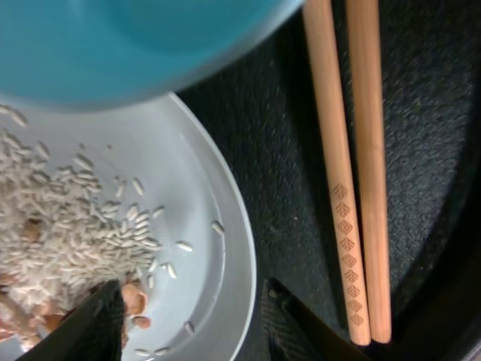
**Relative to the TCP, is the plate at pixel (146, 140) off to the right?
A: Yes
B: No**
B

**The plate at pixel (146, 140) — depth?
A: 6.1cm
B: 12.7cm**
B

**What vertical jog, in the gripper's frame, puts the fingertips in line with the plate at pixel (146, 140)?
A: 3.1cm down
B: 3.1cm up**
B

